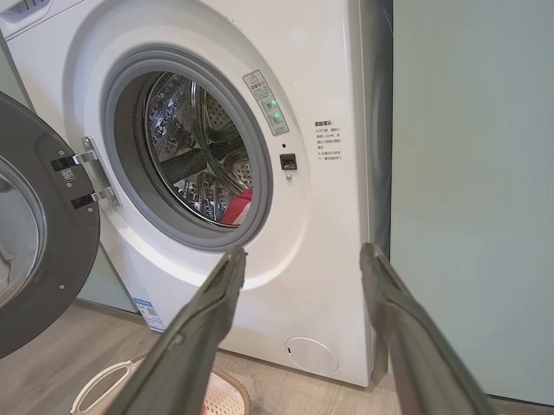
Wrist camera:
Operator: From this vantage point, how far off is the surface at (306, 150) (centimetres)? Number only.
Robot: 36.5
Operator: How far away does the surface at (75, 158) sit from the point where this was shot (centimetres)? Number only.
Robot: 52.8
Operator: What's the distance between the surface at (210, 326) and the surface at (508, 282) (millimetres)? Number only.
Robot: 406
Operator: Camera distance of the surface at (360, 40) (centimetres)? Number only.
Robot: 28.0
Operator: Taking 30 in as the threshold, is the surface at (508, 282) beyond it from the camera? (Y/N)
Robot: N
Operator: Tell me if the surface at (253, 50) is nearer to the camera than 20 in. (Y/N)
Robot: Y
